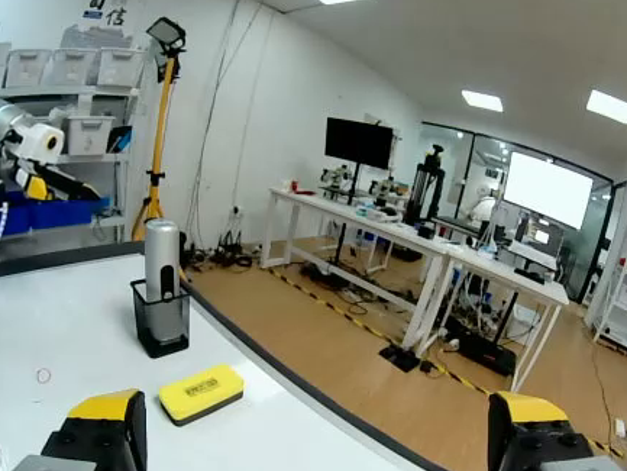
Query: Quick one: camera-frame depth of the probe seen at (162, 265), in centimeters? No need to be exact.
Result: Approximately 38 centimeters.
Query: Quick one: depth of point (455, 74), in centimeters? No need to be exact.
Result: Approximately 338 centimeters.
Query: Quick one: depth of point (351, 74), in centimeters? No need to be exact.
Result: Approximately 376 centimeters.
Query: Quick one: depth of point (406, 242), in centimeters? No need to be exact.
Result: Approximately 179 centimeters.
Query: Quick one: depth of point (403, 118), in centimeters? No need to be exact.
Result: Approximately 499 centimeters.
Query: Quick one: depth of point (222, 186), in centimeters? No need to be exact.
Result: Approximately 284 centimeters.
